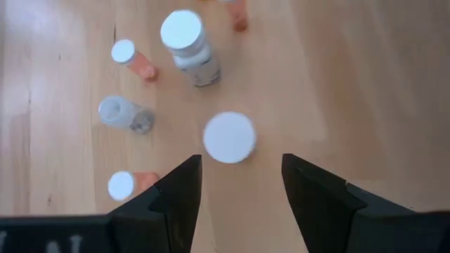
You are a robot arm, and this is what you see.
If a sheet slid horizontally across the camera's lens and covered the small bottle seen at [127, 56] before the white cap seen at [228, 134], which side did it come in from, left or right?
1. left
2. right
1
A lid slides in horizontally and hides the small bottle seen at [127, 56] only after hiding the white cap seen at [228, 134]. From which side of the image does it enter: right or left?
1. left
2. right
2
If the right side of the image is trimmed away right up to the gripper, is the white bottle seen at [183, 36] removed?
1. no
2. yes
1
